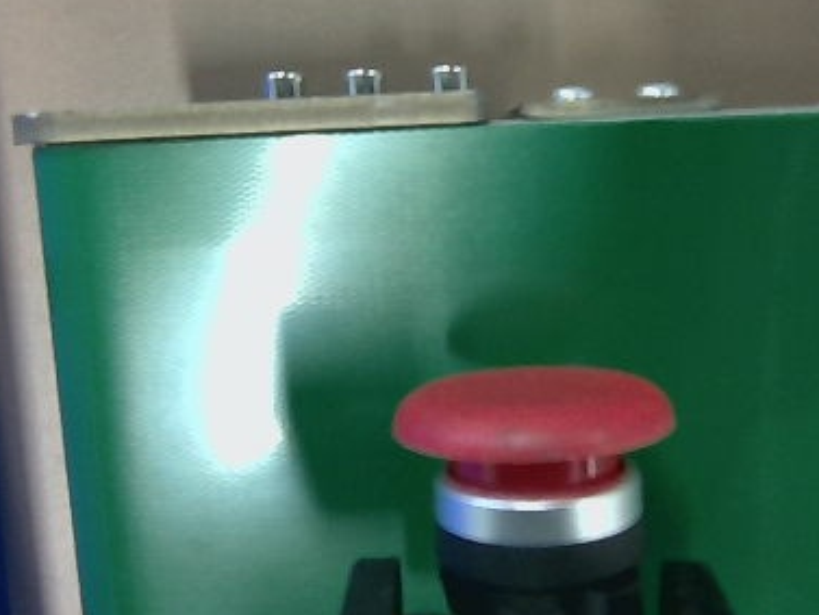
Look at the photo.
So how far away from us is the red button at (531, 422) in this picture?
13.6 centimeters

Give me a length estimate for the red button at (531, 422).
4.0 centimeters

